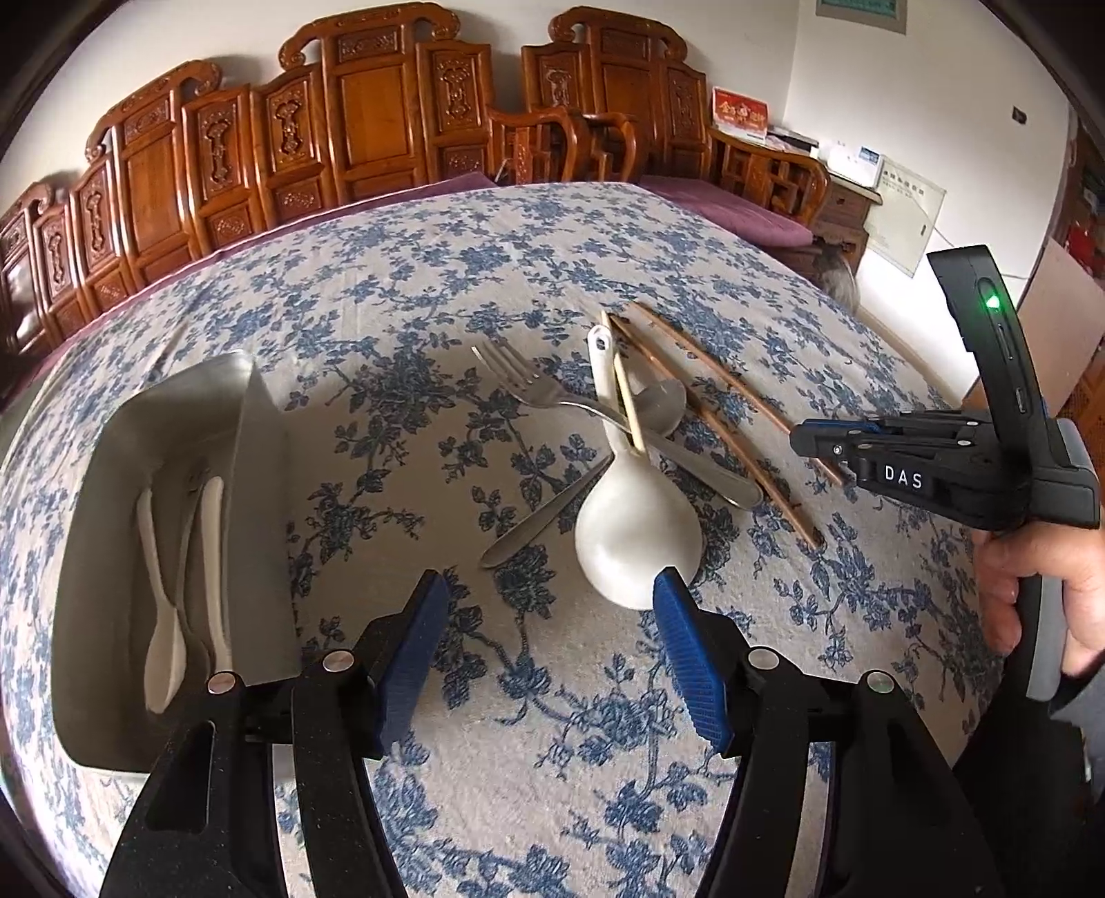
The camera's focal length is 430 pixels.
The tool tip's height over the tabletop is 3.7 centimetres.
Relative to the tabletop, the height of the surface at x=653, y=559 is 1.6 centimetres.
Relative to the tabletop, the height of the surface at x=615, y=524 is 1.9 centimetres.
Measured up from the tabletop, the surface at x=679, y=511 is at 2.3 centimetres.
